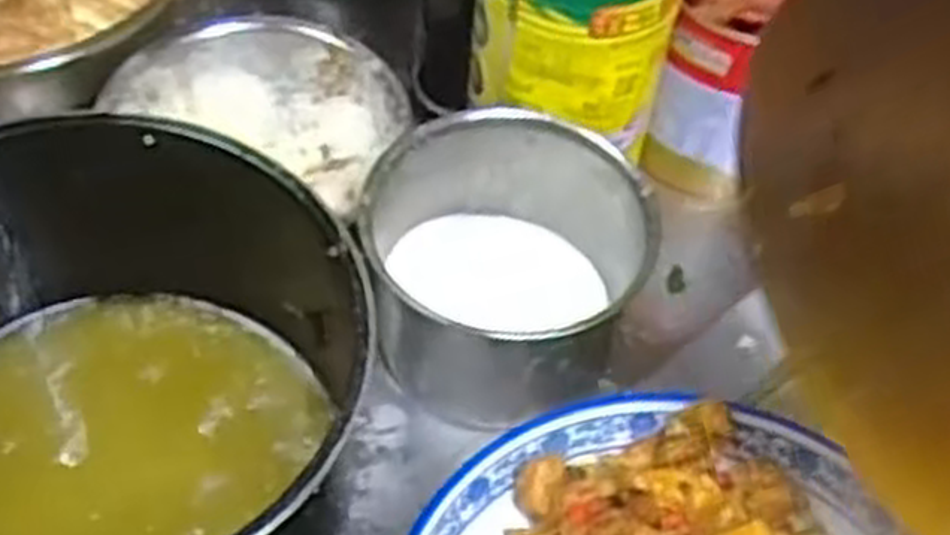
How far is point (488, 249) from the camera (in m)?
0.544
